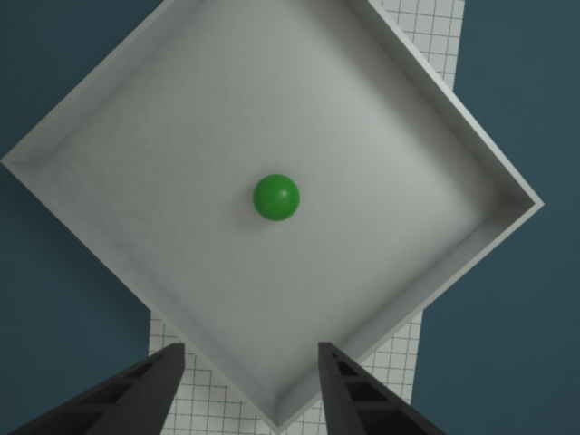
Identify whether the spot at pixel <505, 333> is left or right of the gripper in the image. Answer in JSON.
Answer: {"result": "right"}
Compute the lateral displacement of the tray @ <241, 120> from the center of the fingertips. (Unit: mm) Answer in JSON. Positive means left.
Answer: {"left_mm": 25}
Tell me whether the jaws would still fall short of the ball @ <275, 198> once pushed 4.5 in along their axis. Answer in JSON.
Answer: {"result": true}
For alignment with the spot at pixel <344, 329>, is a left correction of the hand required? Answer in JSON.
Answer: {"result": false}
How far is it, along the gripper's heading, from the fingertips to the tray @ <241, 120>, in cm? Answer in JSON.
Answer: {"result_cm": 23.9}
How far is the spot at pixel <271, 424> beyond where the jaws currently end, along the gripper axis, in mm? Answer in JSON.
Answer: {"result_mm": 204}
